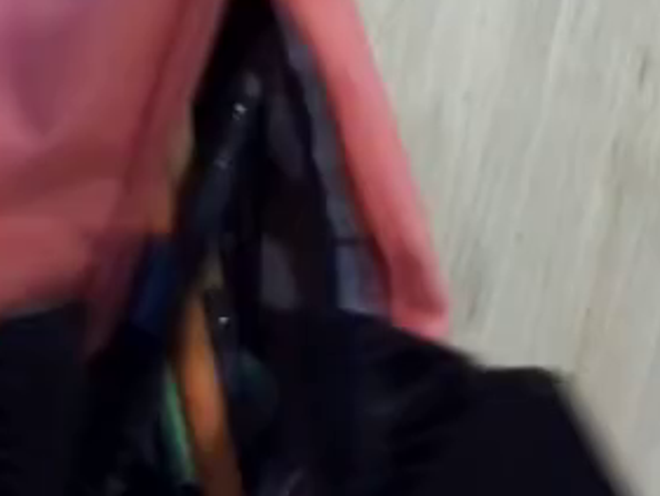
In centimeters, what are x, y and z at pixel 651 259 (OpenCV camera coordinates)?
(11.3, 0.5, 33.3)

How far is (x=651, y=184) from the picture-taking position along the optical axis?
1.086ft

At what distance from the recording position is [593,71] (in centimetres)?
31.7

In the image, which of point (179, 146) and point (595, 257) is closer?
point (179, 146)

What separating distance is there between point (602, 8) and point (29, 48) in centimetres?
20.7

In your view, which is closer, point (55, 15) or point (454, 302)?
point (55, 15)

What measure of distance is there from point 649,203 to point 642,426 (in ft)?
0.267

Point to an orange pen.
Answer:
(212, 447)

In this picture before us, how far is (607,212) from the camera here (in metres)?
0.323

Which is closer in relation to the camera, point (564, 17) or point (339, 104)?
point (339, 104)

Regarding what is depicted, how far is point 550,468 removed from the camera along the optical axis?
0.135 meters

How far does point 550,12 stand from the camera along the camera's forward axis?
12.14 inches

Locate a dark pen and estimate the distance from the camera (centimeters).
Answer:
(224, 165), 19.6 centimeters

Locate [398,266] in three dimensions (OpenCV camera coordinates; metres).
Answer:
(0.015, 0.004, 0.204)

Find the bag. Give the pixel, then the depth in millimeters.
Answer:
(62, 92), 176 millimeters

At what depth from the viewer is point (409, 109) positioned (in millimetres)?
286

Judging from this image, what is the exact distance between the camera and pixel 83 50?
0.172m

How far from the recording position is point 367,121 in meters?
0.202

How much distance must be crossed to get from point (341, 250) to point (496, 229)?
4.56 inches
